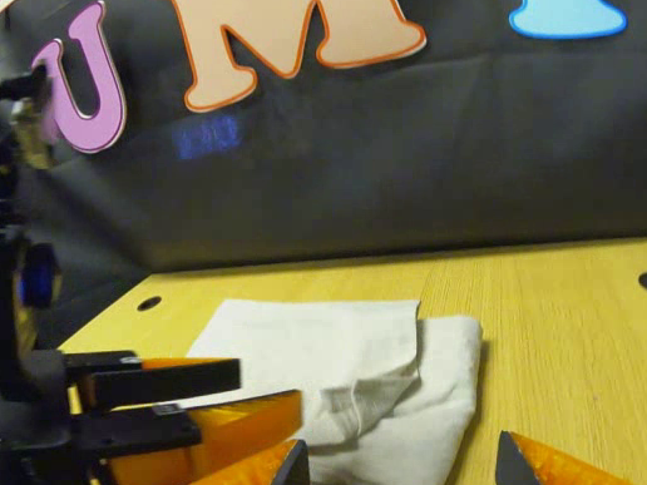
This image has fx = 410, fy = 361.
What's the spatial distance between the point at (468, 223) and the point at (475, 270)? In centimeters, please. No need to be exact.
Somewhere around 4 cm.

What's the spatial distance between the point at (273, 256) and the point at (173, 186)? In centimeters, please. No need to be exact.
Somewhere around 11 cm.

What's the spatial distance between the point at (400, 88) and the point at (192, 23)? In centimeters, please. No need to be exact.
Somewhere around 16 cm.

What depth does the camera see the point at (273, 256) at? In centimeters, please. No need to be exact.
I'd say 35 cm.

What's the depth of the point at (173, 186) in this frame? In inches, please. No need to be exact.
13 in.

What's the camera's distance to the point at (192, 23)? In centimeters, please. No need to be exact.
Looks like 24 cm.

